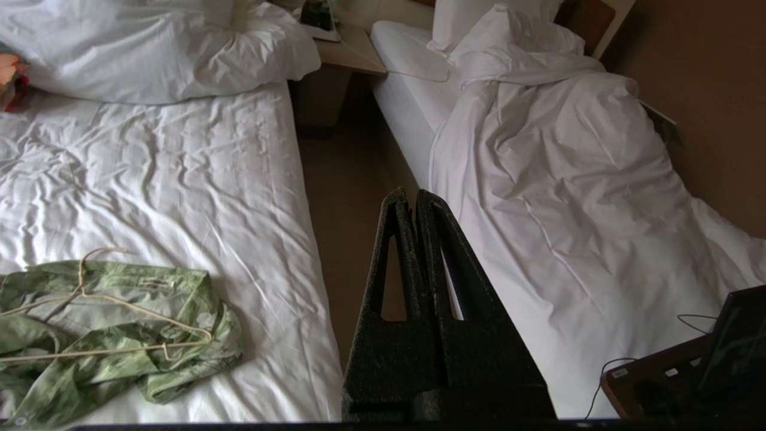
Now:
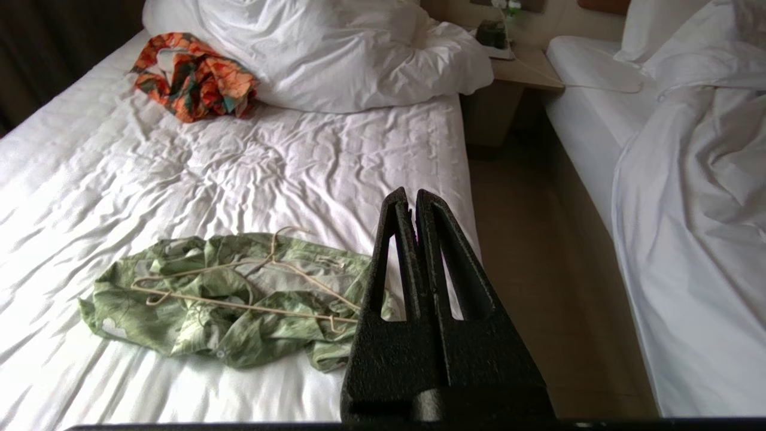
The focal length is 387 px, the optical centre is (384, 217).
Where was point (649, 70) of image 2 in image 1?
[454, 60]
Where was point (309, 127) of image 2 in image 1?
[113, 123]
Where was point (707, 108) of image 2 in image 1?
[493, 100]
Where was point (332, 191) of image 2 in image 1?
[151, 200]
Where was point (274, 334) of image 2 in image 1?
[94, 378]
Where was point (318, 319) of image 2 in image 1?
[149, 351]
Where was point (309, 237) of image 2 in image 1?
[128, 258]
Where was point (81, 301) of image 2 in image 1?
out of view
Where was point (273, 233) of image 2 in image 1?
[79, 259]
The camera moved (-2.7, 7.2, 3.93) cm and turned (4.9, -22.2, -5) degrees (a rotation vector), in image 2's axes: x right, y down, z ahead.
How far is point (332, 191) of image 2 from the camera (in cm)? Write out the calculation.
Match in image 1: (151, 200)
Lens distortion: small
With the camera's turn undone = (151, 200) rotated by (-4.9, 22.2, 5) degrees = (324, 222)
Disparity in y = 222 − 191 = 31 px
Pixels from centre = 222 − 217 = 5 px
Depth = (focal length × move down − pixels from centre × move ahead) / disparity = (387 × 7.2 − 5 × 3.93) / 31 = (2786.4 − 19.65) / 31 = 2766.75 / 31 = 89.2 cm
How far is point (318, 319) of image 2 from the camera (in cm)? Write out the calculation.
Match in image 1: (149, 351)
Lens distortion: small
With the camera's turn undone = (149, 351) rotated by (-4.9, 22.2, 5) degrees = (308, 355)
Disparity in y = 355 − 319 = 36 px
Pixels from centre = 355 − 217 = 138 px
Depth = (focal length × move down − pixels from centre × move ahead) / disparity = (387 × 7.2 − 138 × 3.93) / 36 = (2786.4 − 542.34) / 36 = 2244.06 / 36 = 62.3 cm
